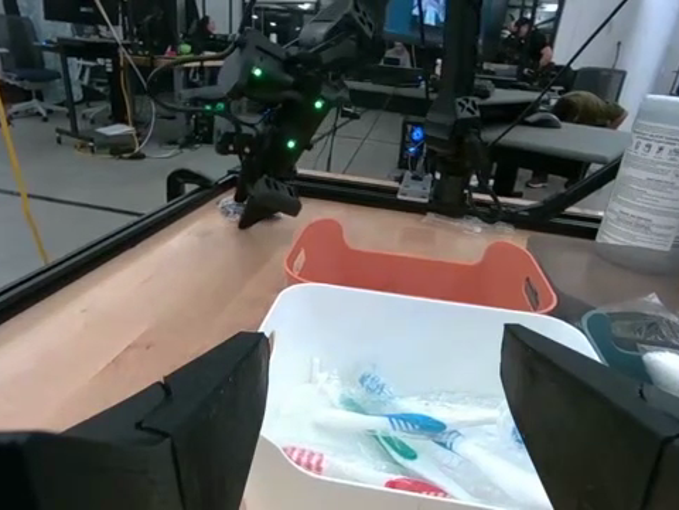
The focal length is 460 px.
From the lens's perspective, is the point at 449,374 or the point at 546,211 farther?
the point at 546,211

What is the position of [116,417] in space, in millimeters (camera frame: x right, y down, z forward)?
(-31, 22, 63)

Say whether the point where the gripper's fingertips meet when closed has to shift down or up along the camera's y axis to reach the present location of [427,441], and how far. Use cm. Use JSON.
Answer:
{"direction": "down", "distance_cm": 9.5}

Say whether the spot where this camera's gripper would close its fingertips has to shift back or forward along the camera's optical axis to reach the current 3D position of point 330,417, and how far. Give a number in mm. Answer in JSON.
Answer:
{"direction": "forward", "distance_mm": 191}

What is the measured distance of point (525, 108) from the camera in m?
1.269

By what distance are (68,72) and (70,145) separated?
0.608 meters

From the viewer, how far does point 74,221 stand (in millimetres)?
2419

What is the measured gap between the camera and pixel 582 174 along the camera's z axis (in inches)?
39.25

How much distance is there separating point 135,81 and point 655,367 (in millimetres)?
4320

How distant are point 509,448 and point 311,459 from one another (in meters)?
0.123

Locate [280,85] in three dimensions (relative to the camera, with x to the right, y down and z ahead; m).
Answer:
(-0.065, -0.186, 0.506)

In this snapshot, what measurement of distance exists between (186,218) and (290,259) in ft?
0.949

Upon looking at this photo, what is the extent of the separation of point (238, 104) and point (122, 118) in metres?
3.871

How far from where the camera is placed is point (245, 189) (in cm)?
53.9

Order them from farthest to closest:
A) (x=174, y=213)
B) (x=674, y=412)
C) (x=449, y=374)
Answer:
(x=174, y=213)
(x=449, y=374)
(x=674, y=412)

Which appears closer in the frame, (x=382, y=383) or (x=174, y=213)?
(x=382, y=383)

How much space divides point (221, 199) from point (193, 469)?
2.206 ft

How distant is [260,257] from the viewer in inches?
20.92

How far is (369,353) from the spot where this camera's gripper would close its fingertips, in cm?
22.7

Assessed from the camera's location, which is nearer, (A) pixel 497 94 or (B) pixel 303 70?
(B) pixel 303 70

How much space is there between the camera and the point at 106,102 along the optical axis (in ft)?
13.384

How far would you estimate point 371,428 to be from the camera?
292 millimetres

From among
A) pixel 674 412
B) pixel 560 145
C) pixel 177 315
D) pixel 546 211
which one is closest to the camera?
pixel 674 412

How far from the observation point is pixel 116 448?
4.7 centimetres

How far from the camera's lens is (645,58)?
354.6 centimetres

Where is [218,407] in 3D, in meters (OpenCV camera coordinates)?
(-0.019, 0.024, 0.073)

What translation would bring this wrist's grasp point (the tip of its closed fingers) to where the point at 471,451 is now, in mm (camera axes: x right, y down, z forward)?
(68, 96, 161)
